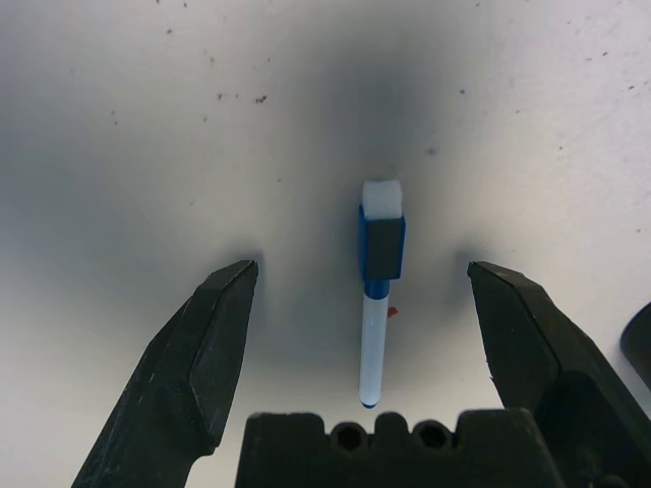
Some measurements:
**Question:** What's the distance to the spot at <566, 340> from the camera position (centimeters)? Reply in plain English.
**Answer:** From the lens, the spot at <566, 340> is about 8.1cm away.

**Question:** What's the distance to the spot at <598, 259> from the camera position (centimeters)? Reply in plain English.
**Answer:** From the lens, the spot at <598, 259> is about 13.7cm away.

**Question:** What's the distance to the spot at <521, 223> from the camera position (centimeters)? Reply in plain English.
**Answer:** From the lens, the spot at <521, 223> is about 12.6cm away.

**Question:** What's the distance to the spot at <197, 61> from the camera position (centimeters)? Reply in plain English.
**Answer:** From the lens, the spot at <197, 61> is about 9.2cm away.

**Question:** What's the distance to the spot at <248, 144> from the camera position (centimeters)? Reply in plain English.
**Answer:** From the lens, the spot at <248, 144> is about 10.5cm away.

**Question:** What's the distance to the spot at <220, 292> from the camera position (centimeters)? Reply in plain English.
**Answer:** From the lens, the spot at <220, 292> is about 9.7cm away.

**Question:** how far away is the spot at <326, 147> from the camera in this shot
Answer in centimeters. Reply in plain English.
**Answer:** The spot at <326, 147> has a depth from the camera of 10.6cm.

